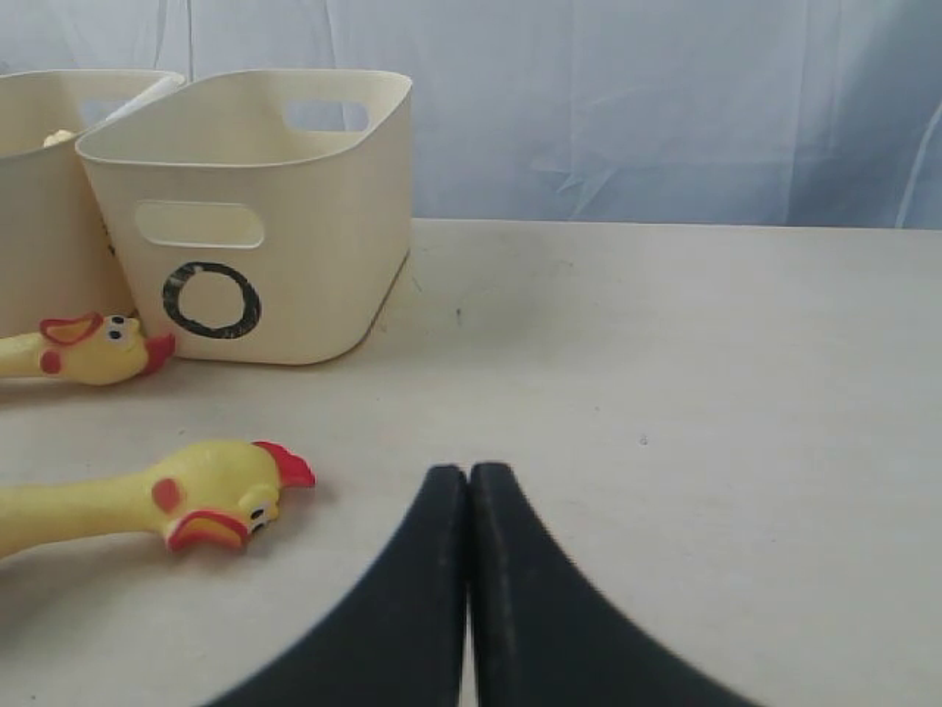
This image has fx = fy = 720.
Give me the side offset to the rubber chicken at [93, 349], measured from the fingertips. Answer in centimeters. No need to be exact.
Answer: 23 cm to the left
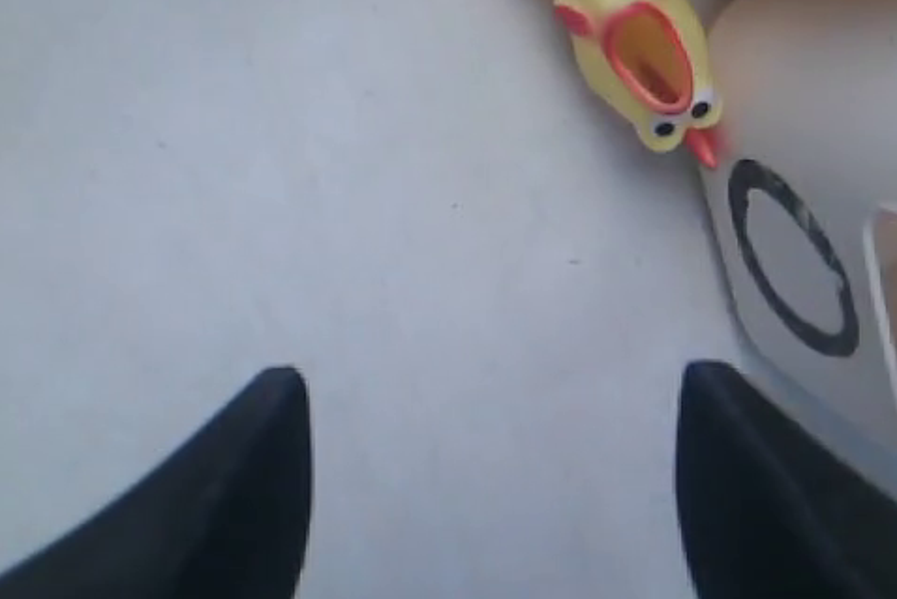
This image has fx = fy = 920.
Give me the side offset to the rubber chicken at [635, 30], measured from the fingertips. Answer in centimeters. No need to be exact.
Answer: 4 cm to the right
